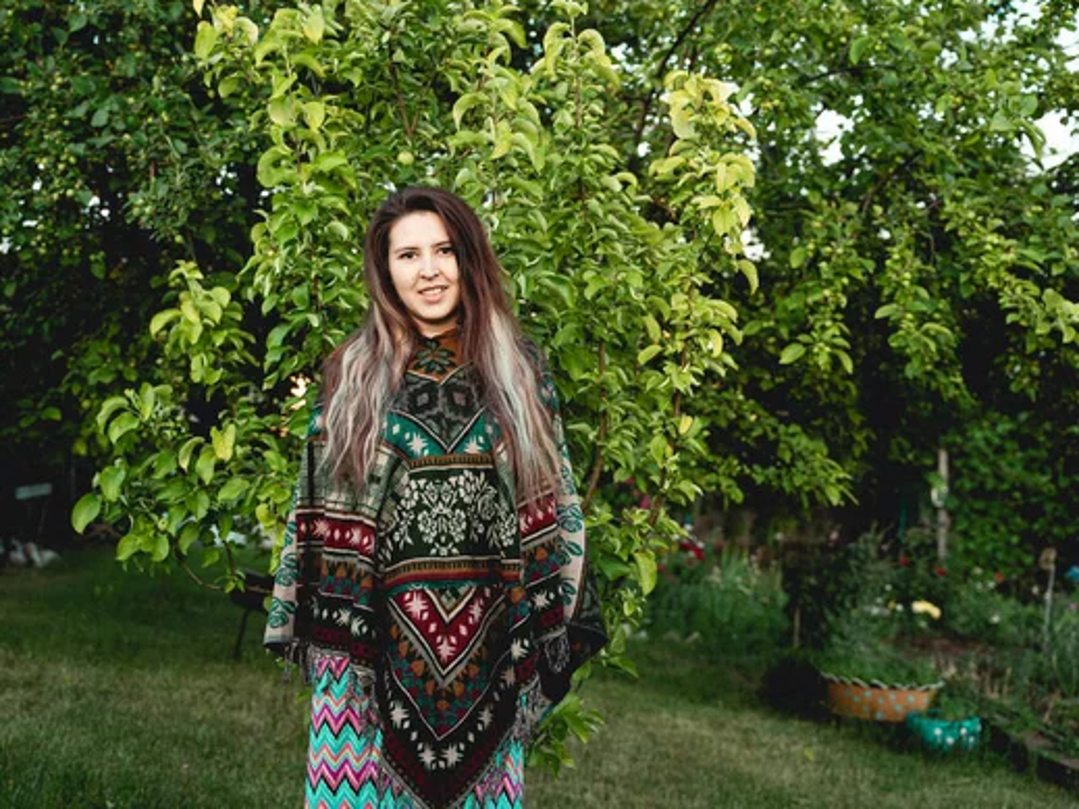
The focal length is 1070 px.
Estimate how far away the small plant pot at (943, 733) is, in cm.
499.6
